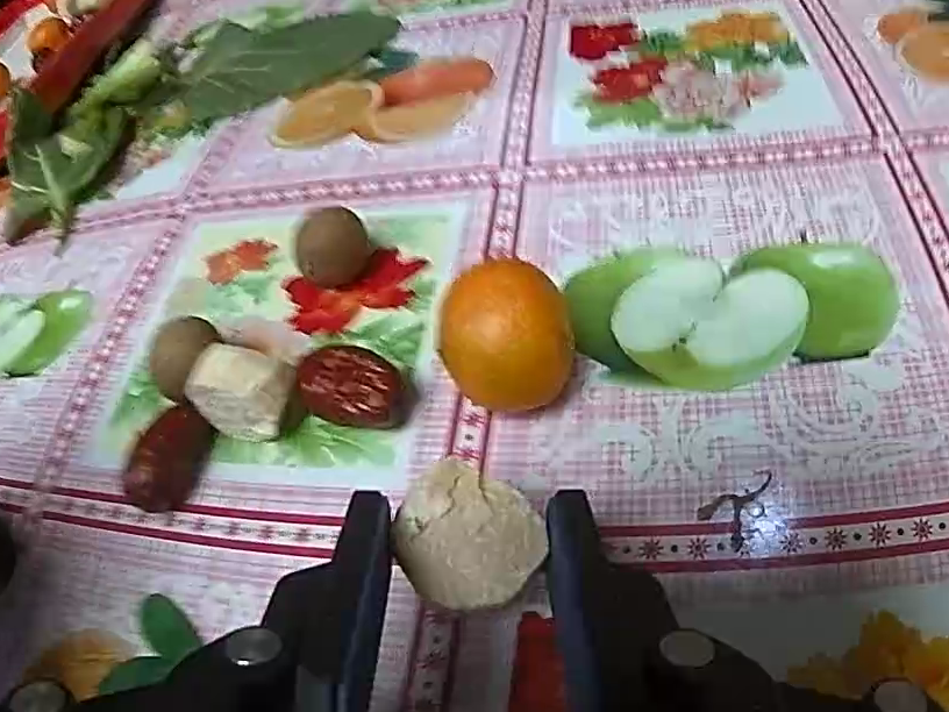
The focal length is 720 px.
Prompt: Would the wrinkled red date at (344, 383) go between two walls 0.06 metres apart?
A) No
B) Yes
Response: B)

Prompt: Set the gripper width for the orange at (506, 341): how wide is it?
A) 0.03 metres
B) 0.05 metres
C) 0.15 metres
D) 0.08 metres
Response: A)

